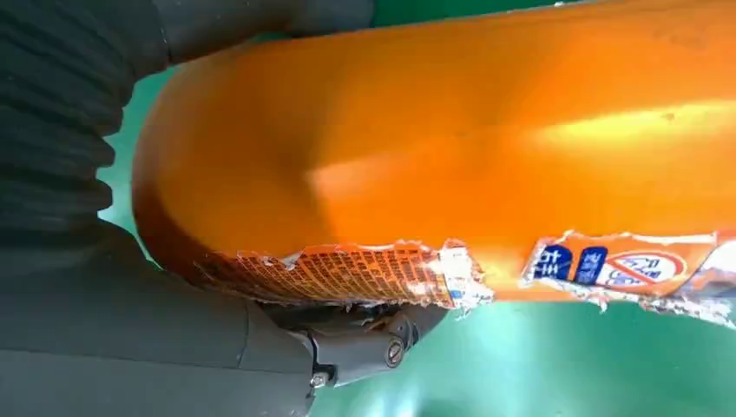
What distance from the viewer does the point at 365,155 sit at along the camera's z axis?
0.249 ft
